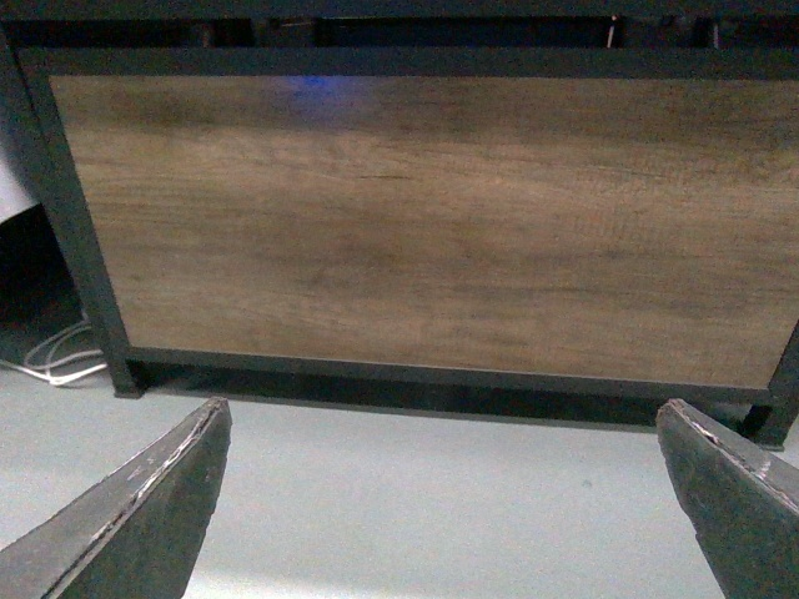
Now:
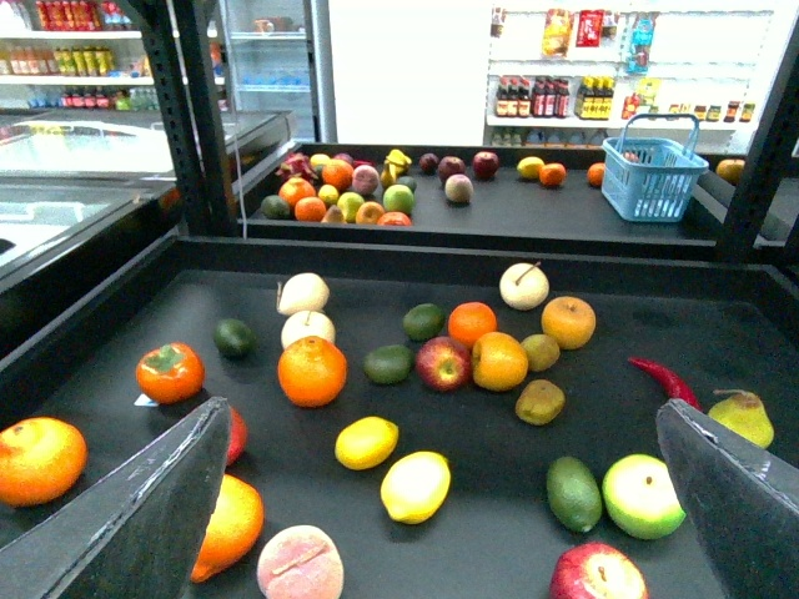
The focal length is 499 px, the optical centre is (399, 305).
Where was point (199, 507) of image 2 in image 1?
on the gripper
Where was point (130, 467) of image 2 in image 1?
on the gripper
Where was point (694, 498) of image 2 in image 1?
on the gripper
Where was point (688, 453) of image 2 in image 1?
on the gripper
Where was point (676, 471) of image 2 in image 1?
on the gripper
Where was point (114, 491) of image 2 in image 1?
on the gripper
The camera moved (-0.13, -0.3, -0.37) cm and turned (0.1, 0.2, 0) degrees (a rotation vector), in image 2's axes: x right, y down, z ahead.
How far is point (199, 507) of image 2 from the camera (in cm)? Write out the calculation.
In image 1: it moves with the camera, so can't triangulate
Depth ~ 8.7 cm
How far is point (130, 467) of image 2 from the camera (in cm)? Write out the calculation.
In image 1: it moves with the camera, so can't triangulate
Depth ~ 7.7 cm
